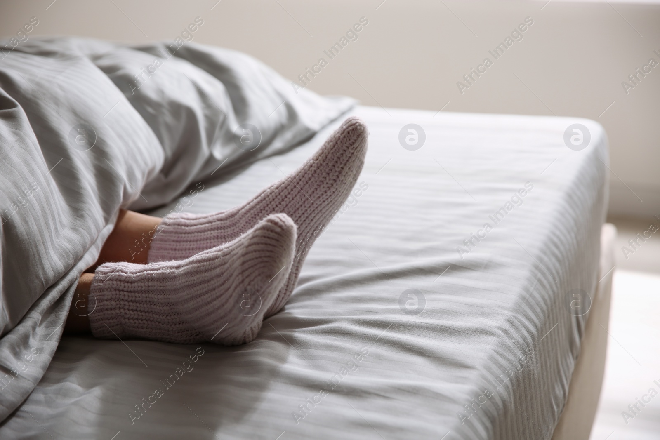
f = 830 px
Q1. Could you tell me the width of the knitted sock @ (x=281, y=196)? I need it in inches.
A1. ~4 inches

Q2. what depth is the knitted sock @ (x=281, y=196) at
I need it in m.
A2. ~0.89 meters

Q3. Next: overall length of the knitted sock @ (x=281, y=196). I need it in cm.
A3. ~25 centimeters

